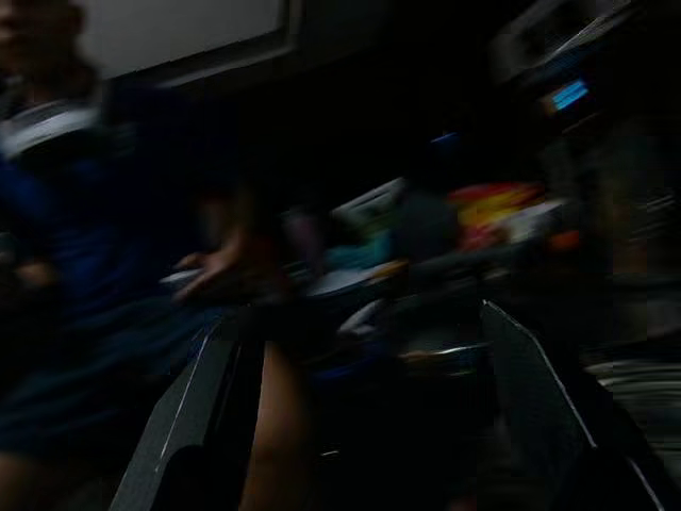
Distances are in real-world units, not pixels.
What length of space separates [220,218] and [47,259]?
341mm

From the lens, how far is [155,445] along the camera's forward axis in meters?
0.066

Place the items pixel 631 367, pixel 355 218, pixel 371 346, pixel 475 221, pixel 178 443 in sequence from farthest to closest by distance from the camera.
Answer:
pixel 355 218
pixel 475 221
pixel 371 346
pixel 631 367
pixel 178 443

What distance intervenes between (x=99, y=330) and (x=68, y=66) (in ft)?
1.656

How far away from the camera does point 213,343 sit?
0.086 meters

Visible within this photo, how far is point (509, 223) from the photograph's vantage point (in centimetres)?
72.5

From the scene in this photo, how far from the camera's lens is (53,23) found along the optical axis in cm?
81.5

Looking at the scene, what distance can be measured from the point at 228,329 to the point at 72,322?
2.882ft

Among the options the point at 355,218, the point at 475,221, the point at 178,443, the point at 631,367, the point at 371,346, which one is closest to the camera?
the point at 178,443

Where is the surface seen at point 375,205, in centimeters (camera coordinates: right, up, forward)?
(9.3, 10.1, 116.2)

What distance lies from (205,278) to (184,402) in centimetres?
73.9

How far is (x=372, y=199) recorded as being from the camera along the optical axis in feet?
3.810

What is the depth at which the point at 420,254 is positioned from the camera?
0.801 metres

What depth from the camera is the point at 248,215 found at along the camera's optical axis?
0.961 metres

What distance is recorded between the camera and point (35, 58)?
0.805 meters

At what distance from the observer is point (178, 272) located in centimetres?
83.8

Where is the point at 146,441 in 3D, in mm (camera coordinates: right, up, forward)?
(-30, -31, 67)

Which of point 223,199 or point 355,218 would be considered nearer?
point 223,199

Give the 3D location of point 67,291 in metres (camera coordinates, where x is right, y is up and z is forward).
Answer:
(-0.527, -0.093, 0.838)

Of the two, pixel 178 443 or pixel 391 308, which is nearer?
pixel 178 443

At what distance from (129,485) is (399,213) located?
85.1 cm

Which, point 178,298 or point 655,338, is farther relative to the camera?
point 178,298

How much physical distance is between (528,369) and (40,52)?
100.7 cm
